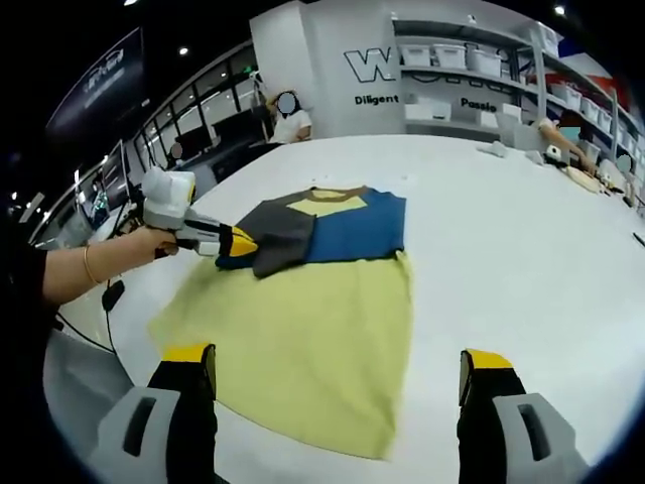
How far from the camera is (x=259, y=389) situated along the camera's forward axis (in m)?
0.17

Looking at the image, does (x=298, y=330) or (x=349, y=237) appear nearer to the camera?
(x=298, y=330)

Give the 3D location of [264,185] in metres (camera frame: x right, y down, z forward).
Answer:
(-0.211, -0.204, 0.599)

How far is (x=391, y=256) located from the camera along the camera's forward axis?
0.908 ft

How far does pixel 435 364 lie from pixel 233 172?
241.5 centimetres

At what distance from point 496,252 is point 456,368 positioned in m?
0.19

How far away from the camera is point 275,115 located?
199.8 centimetres

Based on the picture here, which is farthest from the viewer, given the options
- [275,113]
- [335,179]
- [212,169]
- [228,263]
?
[275,113]

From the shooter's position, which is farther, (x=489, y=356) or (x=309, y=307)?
(x=309, y=307)

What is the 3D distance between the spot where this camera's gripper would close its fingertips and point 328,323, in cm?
9.6

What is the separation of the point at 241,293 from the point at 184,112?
199.26 inches

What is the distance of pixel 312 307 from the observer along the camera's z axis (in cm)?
24.0

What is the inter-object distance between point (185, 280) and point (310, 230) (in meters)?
0.25

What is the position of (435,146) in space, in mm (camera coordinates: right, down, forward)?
(387, -403, 674)

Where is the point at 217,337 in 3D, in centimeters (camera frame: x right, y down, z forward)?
(-14.6, 10.6, 22.1)

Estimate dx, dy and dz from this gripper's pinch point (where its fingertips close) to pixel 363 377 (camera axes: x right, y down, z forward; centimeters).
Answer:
(1.5, 5.8, 4.1)

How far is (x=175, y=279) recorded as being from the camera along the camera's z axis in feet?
1.07

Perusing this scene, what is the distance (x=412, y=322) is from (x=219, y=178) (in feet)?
7.53

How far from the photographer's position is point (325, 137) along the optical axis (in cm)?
244.0

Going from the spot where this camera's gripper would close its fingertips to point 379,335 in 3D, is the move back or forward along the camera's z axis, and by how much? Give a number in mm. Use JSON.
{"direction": "forward", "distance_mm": 71}

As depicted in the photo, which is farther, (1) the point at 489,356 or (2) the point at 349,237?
(2) the point at 349,237

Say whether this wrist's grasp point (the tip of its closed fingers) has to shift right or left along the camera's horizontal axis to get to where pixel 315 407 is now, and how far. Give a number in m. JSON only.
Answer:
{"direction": "left", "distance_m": 0.028}

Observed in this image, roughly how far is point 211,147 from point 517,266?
11.160 feet

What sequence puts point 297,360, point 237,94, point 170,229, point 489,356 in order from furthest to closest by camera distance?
point 237,94 > point 170,229 > point 297,360 > point 489,356

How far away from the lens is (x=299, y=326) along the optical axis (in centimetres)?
22.2

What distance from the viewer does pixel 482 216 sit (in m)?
0.31

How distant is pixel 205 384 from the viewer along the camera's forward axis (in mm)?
66
